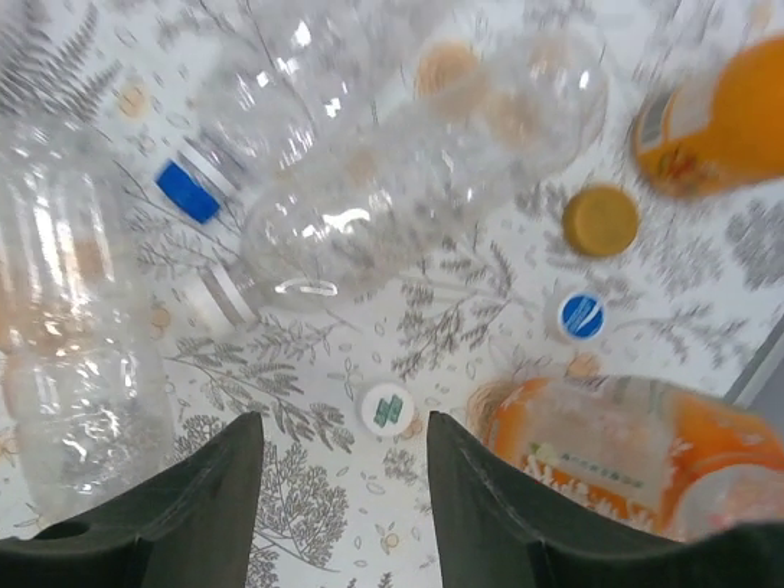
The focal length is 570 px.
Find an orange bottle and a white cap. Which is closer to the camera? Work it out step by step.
Orange bottle: at (719, 133), depth ≈ 25.5 cm
White cap: at (386, 410), depth ≈ 29.8 cm
Comparison: 25.5 < 29.8
Closer: orange bottle
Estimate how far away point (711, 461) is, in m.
0.181
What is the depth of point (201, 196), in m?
0.247
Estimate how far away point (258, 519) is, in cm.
30.5
